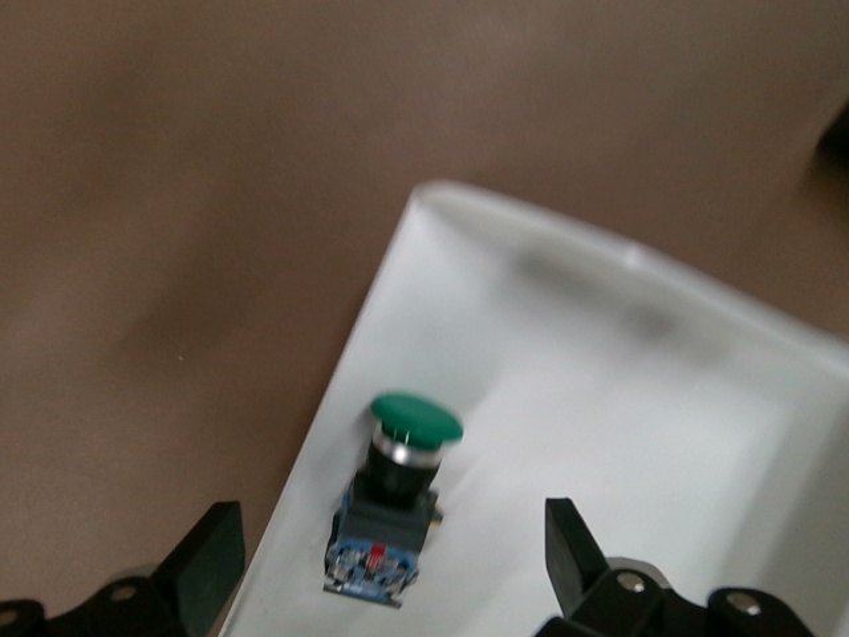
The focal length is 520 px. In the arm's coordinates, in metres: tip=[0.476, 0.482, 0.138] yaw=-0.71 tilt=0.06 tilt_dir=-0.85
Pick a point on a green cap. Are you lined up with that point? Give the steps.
Green cap: at (414, 421)
Going straight down, the gripper lands at: (392, 422)
Offset right in the image ≈ 0.011 m
Offset up in the image ≈ 0.000 m
Image right, in the arm's axes = (cos(yaw), sin(yaw)) = (cos(-0.71), sin(-0.71)) = (0.758, -0.652)
Image up, in the arm's axes = (-sin(yaw), cos(yaw)) = (0.652, 0.758)
Move = offset right · image right + offset up · image up = 0.011 · (0.758, -0.652) + 0.000 · (0.652, 0.758) = (0.008, -0.007) m
Target = tip + move = (0.476, 0.482) + (0.008, -0.007) = (0.484, 0.475) m
Length of the move = √(0.008² + (-0.007)²) = 0.011 m
Lined up (within 0.02 m)? 0.011 < 0.02, so yes
